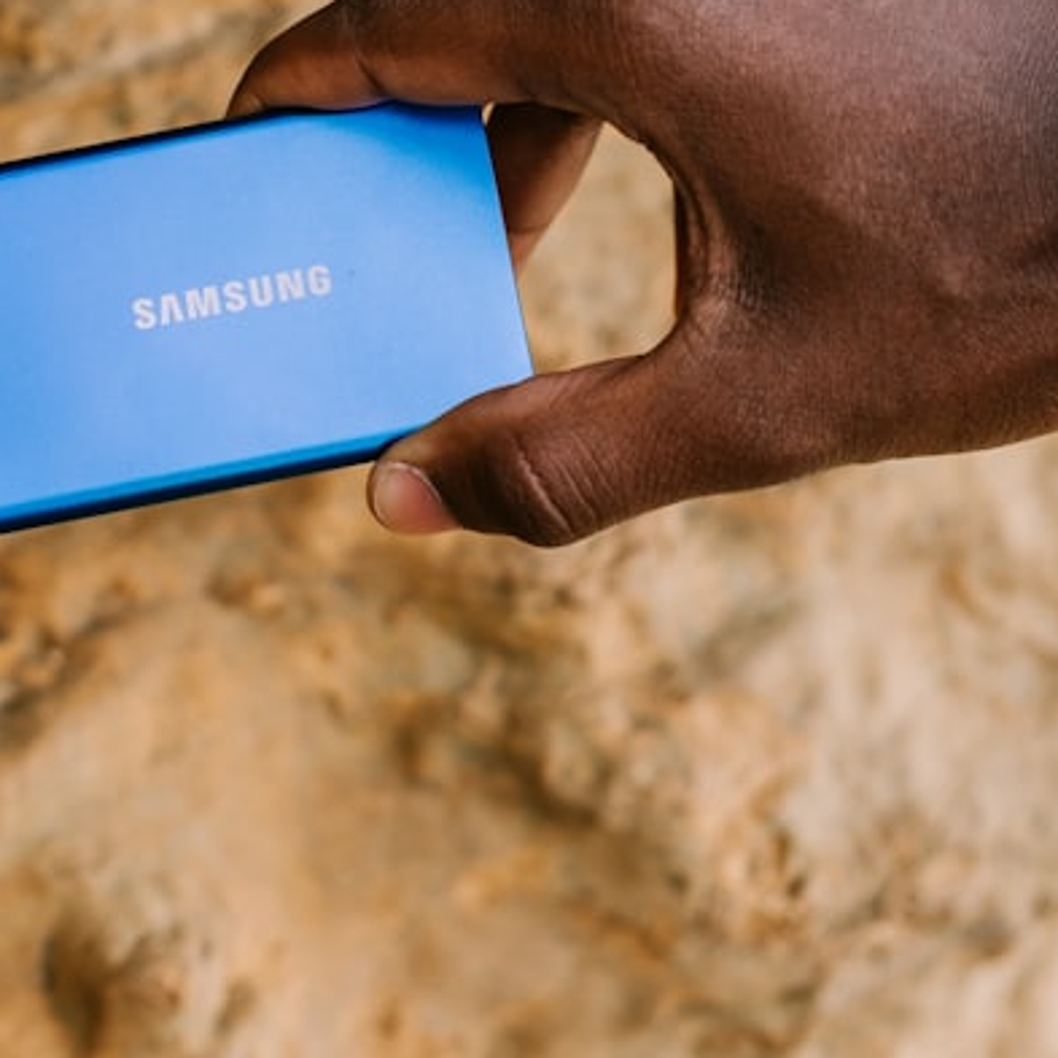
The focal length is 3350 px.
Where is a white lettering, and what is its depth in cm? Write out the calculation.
Position in the image: (232, 297)
Opposite edges: (130, 316), (329, 278)
Size in the image = √((329 - 130)² + (316 - 278)²) = 203 px
Physical size ≈ 3.1 cm
Distance = focal length × physical size / size in the image = 3350 × 3.1 / 203 = 51.2 cm
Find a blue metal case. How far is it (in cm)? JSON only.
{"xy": [222, 305], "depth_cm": 51.3}
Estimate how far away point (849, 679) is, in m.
0.644
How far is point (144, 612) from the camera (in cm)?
61.7
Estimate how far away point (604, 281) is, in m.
0.657
